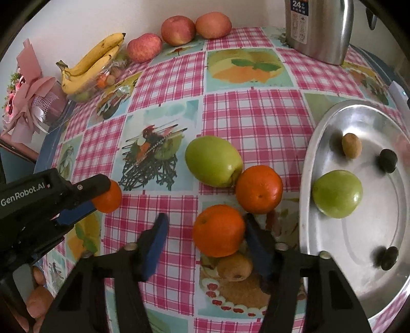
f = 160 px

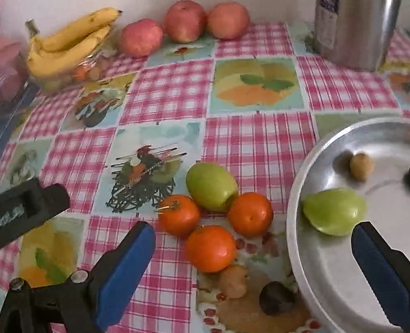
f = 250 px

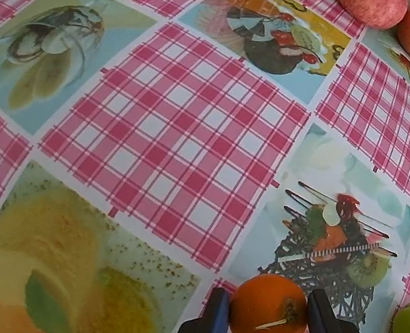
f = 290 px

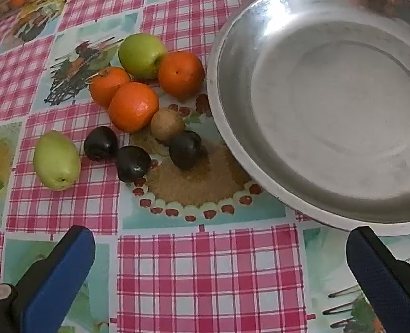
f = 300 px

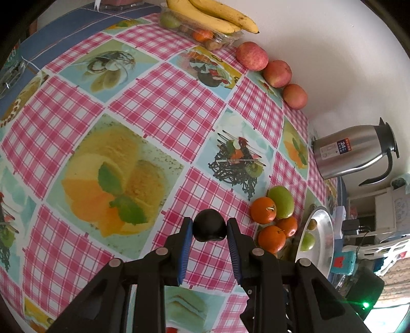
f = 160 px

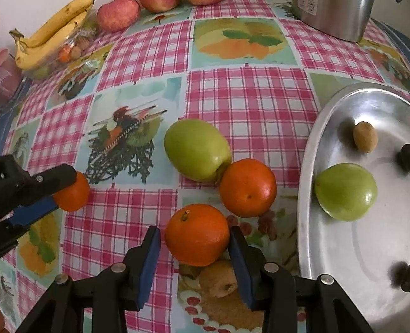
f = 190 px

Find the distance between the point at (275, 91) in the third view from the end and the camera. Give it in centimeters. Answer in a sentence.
Looking through the camera, the point at (275, 91) in the third view from the end is about 22.3cm away.
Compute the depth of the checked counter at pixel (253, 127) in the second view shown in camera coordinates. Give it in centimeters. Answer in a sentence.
From the look of it, the checked counter at pixel (253, 127) in the second view shown is 27.4cm from the camera.
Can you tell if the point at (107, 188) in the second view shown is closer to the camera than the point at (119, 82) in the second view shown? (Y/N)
Y.
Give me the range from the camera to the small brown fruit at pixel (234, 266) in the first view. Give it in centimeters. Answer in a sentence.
Seen from the camera, the small brown fruit at pixel (234, 266) in the first view lies at a depth of 9.9cm.
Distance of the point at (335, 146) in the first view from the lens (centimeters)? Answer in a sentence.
The point at (335, 146) in the first view appears at a camera distance of 11.5cm.
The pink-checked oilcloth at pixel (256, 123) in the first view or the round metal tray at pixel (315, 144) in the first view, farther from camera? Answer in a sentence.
As for the pink-checked oilcloth at pixel (256, 123) in the first view and the round metal tray at pixel (315, 144) in the first view, the farther away is the pink-checked oilcloth.
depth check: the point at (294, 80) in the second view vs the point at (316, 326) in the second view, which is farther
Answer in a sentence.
Seen from the camera, of the point at (294, 80) in the second view and the point at (316, 326) in the second view the further one is the point at (294, 80) in the second view.
